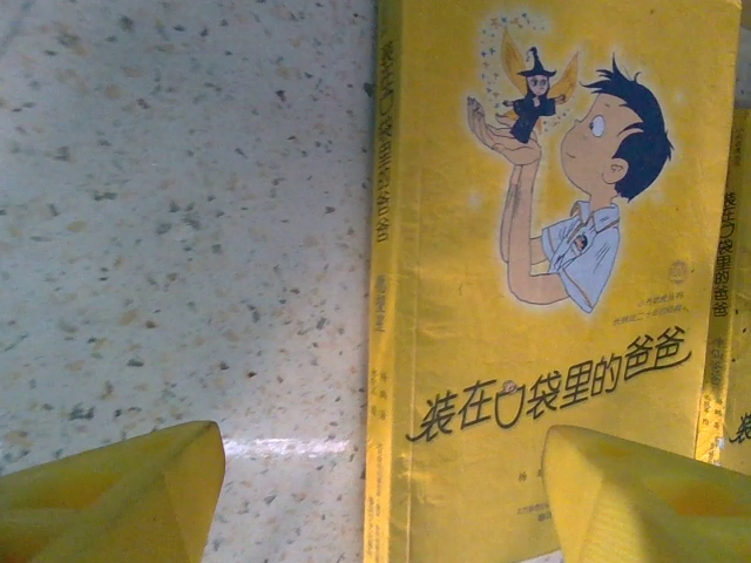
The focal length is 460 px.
1. From the tips of the fingers, how far forward along the approach axis is the yellow cartoon book at column 723, row 439? Answer in a sentence.
Moving straight along its axis, the tool tip reaches the level of the yellow cartoon book at column 723, row 439 after 9.4 cm.
2. Which way should I jog the tool to line it up with the yellow cartoon book at column 723, row 439, left or right? Answer in a sentence.
The yellow cartoon book at column 723, row 439 lies to the gripper's right.
